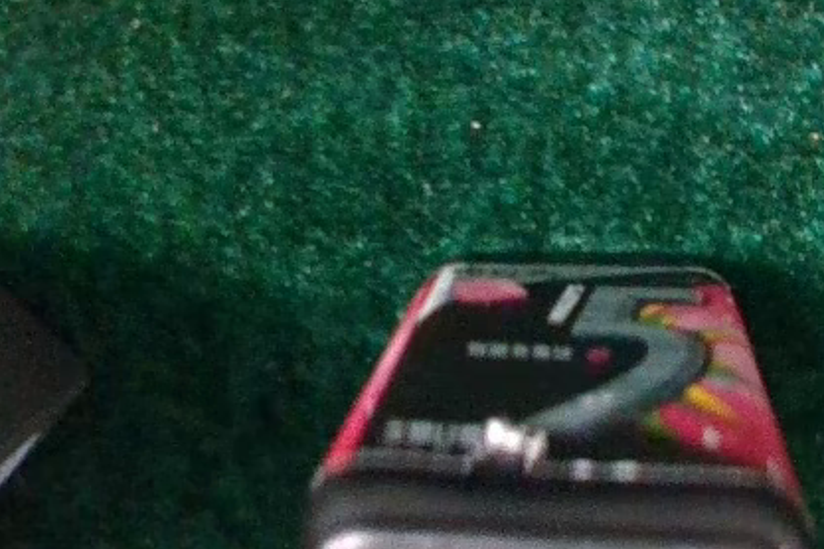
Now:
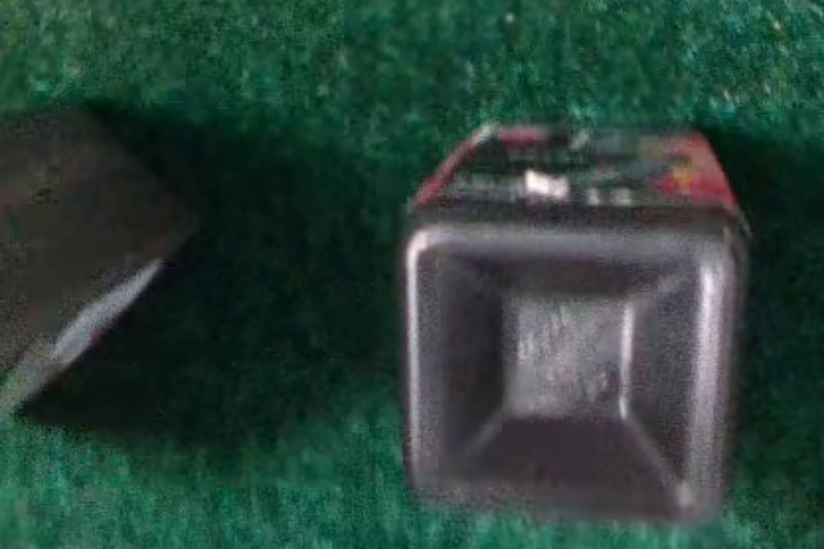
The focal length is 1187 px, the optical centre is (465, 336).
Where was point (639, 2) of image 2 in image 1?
[638, 106]
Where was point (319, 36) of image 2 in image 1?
[236, 146]
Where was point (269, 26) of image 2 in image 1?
[174, 134]
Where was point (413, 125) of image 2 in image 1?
[358, 254]
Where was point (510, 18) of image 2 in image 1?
[476, 125]
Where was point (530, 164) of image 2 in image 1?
[495, 380]
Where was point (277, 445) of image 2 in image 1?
out of view
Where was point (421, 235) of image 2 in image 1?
[330, 543]
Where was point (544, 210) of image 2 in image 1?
[510, 490]
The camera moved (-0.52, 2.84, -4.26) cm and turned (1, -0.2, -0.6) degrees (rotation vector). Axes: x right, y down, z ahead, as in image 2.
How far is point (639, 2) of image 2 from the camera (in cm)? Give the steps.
In image 1: (638, 106)
Lens distortion: small
Without the rotation = (638, 106) rotated by (-1, 0.2, 0.6) degrees = (644, 129)
Parallax in y = 129 − 2 = 127 px
Pixels from centre = 129 − 336 = -207 px
Depth = (focal length × move down − pixels from centre × move ahead) / parallax = (1187 × 2.84 − (-207) × (-4.26)) / 127 = (3371.08 − 881.82) / 127 = 2489.26 / 127 = 19.6 cm
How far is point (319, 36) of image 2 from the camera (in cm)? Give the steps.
In image 1: (236, 146)
Lens distortion: small
Without the rotation = (236, 146) rotated by (-1, 0.2, 0.6) degrees = (243, 165)
Parallax in y = 165 − 36 = 129 px
Pixels from centre = 165 − 336 = -171 px
Depth = (focal length × move down − pixels from centre × move ahead) / parallax = (1187 × 2.84 − (-171) × (-4.26)) / 129 = (3371.08 − 728.46) / 129 = 2642.62 / 129 = 20.5 cm
